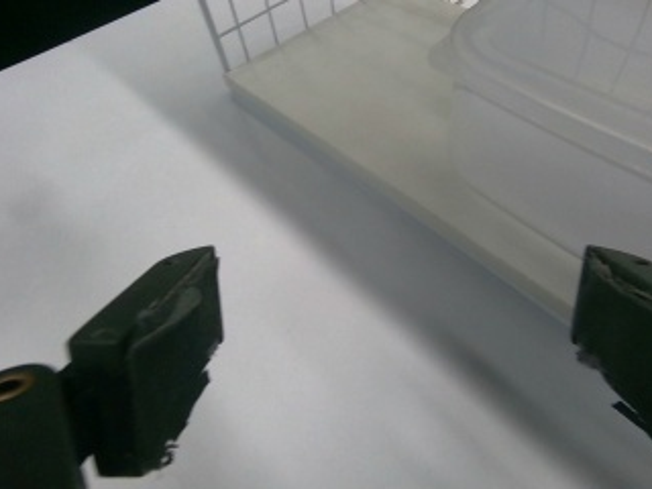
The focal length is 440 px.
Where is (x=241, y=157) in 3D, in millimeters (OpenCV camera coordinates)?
(-48, -49, 257)

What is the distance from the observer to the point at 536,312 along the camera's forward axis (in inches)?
6.88

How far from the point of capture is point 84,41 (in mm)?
365

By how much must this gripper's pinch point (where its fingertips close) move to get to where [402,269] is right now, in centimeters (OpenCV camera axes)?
(1.7, 0.5, 8.5)

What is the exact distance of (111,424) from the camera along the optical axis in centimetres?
6.7

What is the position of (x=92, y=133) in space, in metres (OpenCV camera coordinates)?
(-0.147, -0.070, 0.291)

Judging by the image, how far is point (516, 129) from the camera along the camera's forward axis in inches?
5.81

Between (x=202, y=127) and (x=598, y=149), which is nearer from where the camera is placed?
(x=598, y=149)

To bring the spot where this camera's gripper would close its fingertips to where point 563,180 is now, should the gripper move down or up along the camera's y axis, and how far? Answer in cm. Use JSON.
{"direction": "up", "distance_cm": 2.8}

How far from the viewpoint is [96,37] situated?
0.367 meters

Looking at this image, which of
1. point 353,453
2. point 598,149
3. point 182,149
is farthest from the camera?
point 182,149

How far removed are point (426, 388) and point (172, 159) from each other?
0.192m

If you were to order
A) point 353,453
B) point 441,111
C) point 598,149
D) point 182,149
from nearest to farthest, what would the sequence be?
point 598,149 → point 353,453 → point 441,111 → point 182,149

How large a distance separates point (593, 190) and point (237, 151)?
188mm

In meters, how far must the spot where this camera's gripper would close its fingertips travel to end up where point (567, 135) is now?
0.072

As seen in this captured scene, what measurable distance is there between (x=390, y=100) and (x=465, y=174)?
77mm

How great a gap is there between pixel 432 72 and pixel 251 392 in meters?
0.201

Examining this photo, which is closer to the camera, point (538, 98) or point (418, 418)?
point (538, 98)

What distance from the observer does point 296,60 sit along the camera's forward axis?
0.283 metres

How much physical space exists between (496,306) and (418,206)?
56 mm

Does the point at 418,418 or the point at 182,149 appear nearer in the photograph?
the point at 418,418

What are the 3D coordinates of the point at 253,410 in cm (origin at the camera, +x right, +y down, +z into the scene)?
(-2.7, 6.3, 17.1)

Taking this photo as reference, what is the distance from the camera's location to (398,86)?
25.2 centimetres

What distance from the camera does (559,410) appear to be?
0.498 ft

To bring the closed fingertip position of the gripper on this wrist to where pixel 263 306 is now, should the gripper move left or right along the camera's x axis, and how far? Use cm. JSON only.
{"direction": "left", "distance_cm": 4.4}

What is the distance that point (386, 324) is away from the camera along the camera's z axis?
0.598 ft

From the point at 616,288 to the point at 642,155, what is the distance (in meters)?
0.060
